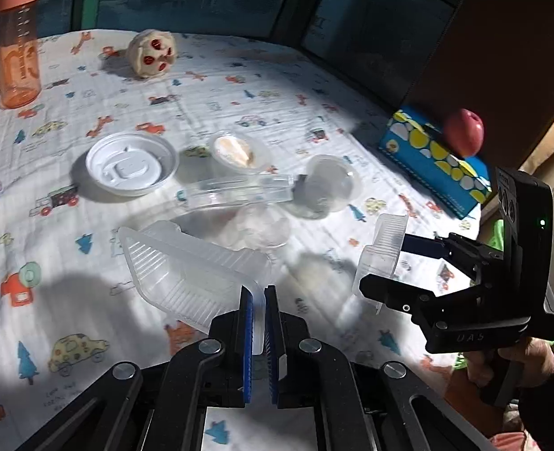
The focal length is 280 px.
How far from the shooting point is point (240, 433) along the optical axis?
0.145 meters

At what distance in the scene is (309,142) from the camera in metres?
0.402

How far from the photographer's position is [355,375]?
6.8 centimetres

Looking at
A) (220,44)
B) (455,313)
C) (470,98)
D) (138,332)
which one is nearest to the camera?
(455,313)

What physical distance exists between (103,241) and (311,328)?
18.8cm

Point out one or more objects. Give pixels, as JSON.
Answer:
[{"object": "small clear tub", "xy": [183, 272]}]

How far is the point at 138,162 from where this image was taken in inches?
10.05

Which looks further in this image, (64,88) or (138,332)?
(64,88)

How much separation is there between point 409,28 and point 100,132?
838mm

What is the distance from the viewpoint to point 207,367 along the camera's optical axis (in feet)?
0.232

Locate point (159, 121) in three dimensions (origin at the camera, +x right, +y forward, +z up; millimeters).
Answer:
(-151, 318, 137)

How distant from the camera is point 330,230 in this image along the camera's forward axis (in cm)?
29.7

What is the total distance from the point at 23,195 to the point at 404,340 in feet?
1.319

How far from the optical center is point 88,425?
40 millimetres

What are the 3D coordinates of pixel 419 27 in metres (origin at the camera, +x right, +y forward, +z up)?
(0.432, 0.573, 0.570)

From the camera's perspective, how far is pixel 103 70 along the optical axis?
0.361 metres

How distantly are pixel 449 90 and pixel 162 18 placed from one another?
25.82 inches

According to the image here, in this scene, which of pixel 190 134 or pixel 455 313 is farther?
pixel 190 134
